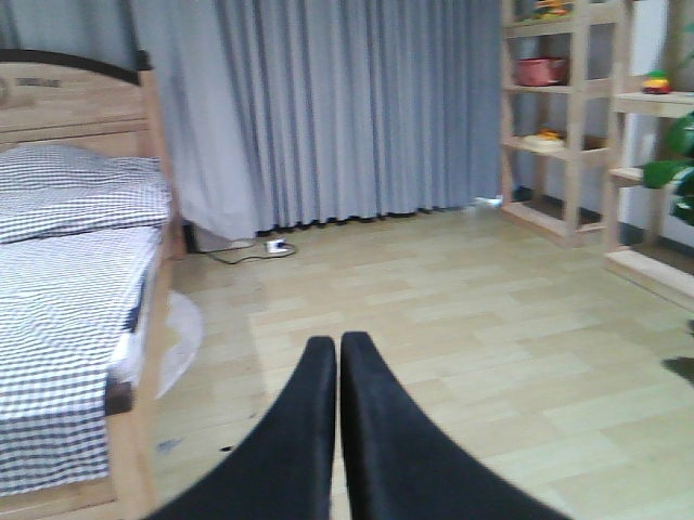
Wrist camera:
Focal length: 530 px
point (139, 182) distance from lens: 2.56 m
point (292, 92) distance from lens: 3.19 m
point (269, 267) distance from lens: 2.87 m
point (672, 297) distance from lens: 2.22 m
point (183, 197) distance from lens: 3.00 m
point (357, 182) distance from lens: 3.45 m
